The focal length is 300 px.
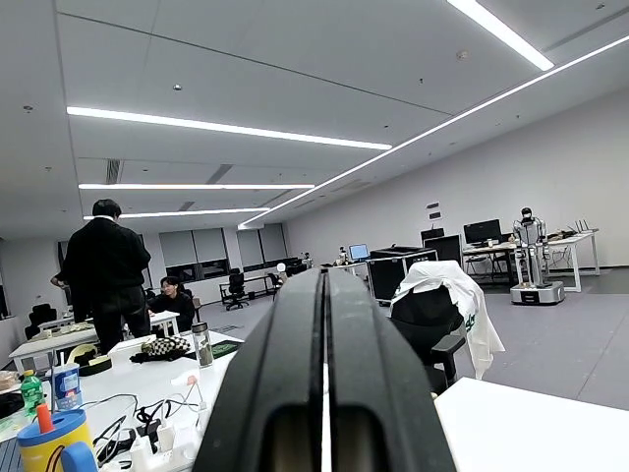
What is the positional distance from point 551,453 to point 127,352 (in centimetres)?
186.7

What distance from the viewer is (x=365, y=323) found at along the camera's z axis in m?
0.069

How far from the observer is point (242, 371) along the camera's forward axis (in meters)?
0.060

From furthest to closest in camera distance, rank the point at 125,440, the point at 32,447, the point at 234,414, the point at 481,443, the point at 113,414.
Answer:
the point at 113,414 > the point at 125,440 > the point at 481,443 > the point at 32,447 > the point at 234,414

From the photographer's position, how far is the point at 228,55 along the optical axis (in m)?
2.383

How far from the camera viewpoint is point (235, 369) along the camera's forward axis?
61 millimetres

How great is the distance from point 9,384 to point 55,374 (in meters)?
0.601

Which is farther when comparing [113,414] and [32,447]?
[113,414]

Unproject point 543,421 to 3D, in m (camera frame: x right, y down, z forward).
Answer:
(0.408, 0.302, 0.545)

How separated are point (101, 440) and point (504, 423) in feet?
3.073

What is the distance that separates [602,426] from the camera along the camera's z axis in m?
0.496

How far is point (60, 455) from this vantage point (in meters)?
0.423

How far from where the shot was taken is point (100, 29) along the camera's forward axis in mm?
1941

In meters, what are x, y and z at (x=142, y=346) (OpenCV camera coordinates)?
(-0.986, 0.495, 1.644)

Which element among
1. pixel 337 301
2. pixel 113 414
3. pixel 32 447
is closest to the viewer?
pixel 337 301

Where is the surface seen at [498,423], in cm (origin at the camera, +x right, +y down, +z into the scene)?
(33.7, 31.6, 56.6)

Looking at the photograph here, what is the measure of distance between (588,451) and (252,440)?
25.37 inches

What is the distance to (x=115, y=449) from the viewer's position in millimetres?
697

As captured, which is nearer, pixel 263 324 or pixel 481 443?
pixel 263 324

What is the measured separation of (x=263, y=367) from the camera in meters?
0.061

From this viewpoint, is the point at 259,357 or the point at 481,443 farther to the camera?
the point at 481,443

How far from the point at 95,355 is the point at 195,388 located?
100.6 cm

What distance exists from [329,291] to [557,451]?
2.015ft
